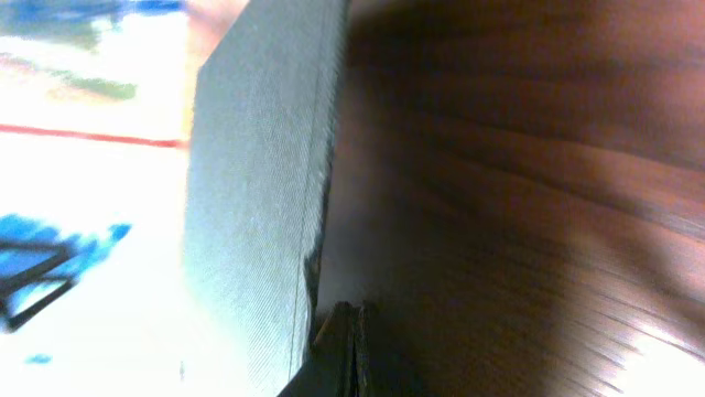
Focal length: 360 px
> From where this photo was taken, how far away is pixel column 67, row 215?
around 82.4 cm
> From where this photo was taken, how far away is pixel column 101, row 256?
around 86.8 cm
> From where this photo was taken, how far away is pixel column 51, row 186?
around 80.1 cm
